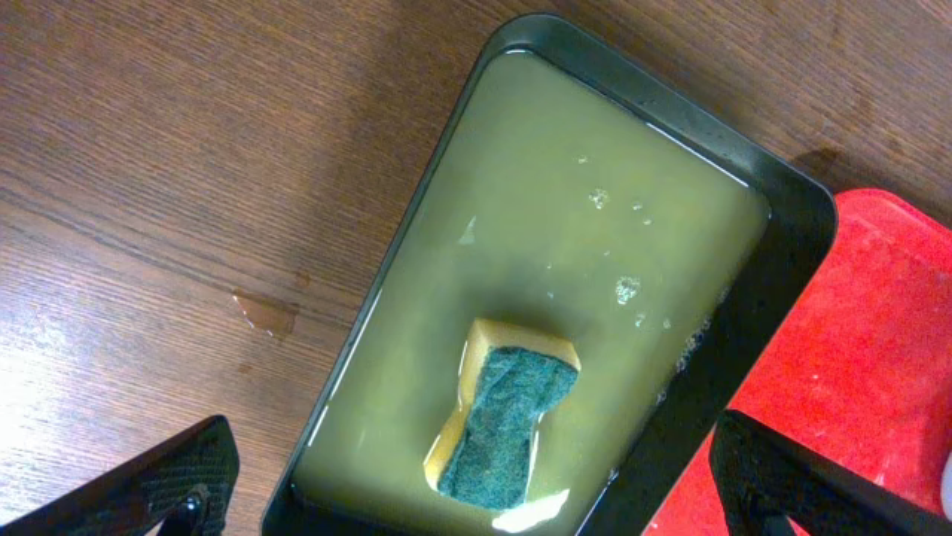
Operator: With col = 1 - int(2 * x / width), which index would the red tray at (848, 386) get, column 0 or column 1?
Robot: Column 0.
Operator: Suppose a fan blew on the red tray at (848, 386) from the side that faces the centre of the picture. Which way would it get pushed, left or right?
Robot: Right.
